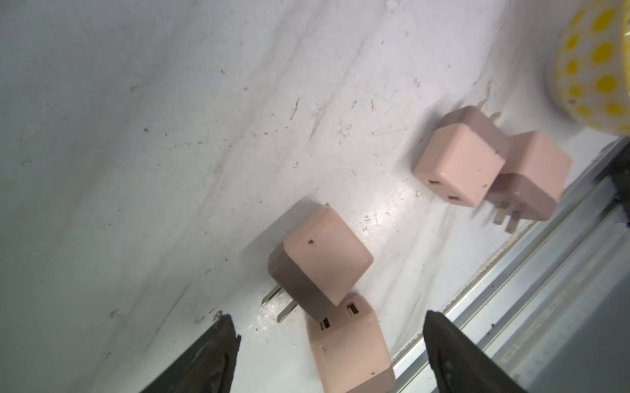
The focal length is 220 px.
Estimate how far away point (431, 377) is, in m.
0.167
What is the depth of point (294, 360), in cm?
13.9
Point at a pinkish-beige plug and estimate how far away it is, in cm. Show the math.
Location: (348, 348)
Edges: (315, 361), (383, 339)
Size in pixels = √((383 - 315)² + (361 - 339)²) = 71 px
Actual size ≈ 4.0 cm
Distance from the camera = focal length × actual size / size in pixels = 220 × 4.0 / 71 = 12.4 cm
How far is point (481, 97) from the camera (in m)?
0.156
